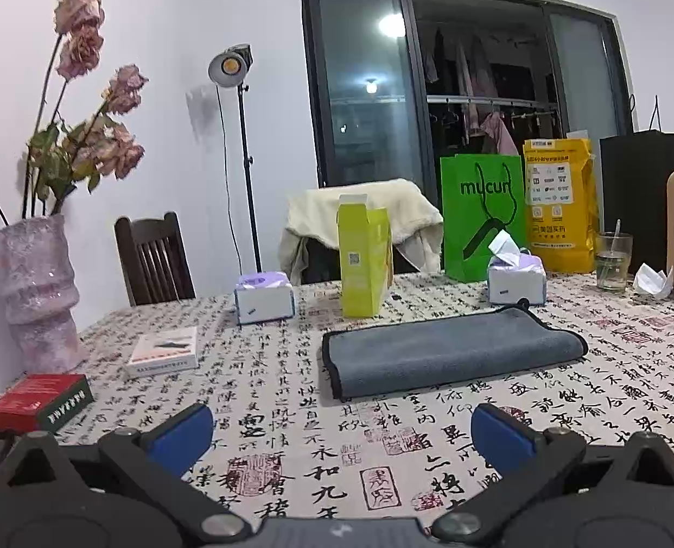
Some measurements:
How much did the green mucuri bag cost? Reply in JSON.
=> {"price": null, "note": "can't tell from the photo"}
please estimate depth for the grey towel located at [453, 350]
Report lengths in mm. Just the number.
=> 419
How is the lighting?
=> Bright indoor lighting
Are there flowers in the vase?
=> Yes, there are pink flowers in it.
